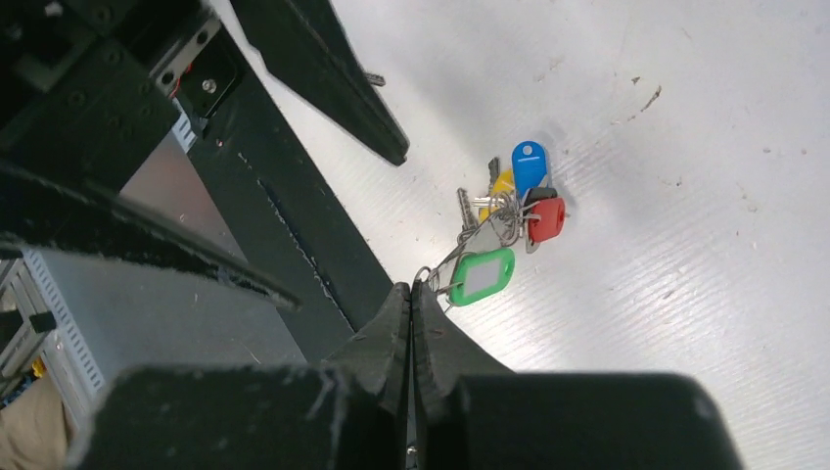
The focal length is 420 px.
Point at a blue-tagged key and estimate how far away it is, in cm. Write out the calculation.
Position in the image: (529, 152)
Edge pixels: (527, 141), (532, 187)
Span in pixels = √((532 − 527)² + (187 − 141)²) = 46 px
True span ≈ 3.3 cm
Distance from the camera = focal length × true span / span in pixels = 420 × 3.3 / 46 = 30.1 cm
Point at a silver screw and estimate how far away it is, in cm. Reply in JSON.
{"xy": [208, 85], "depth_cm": 41.7}
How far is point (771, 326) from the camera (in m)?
0.26
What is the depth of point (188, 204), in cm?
46.0
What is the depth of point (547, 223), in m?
0.27
